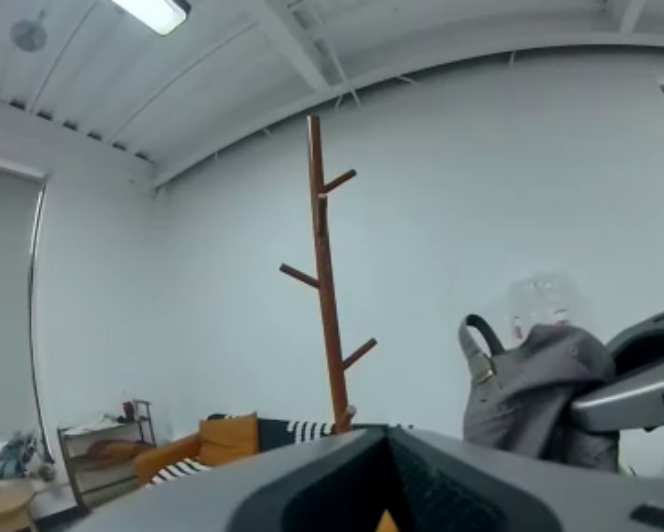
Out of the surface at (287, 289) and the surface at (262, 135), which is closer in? surface at (287, 289)
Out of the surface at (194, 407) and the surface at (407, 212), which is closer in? surface at (407, 212)
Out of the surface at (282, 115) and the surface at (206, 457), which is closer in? surface at (206, 457)
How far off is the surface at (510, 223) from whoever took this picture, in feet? 3.9
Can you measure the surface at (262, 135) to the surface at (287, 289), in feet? 4.1
